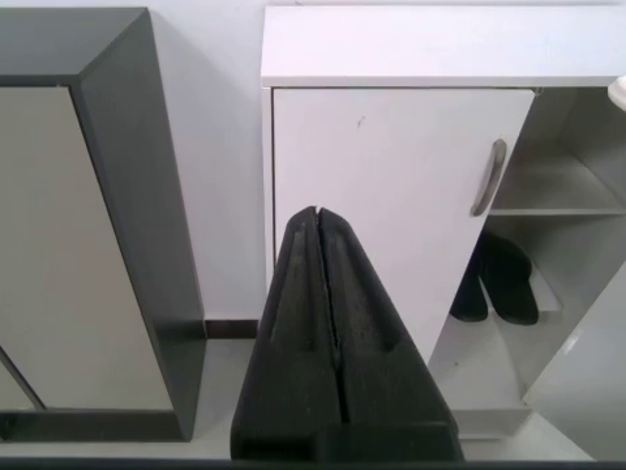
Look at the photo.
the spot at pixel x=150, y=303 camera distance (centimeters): 59.6
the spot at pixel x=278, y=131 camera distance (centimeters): 42.6
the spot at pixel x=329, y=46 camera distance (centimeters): 46.0
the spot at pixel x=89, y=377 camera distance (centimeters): 67.8
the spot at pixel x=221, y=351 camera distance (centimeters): 101.8
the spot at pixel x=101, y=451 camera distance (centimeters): 80.7
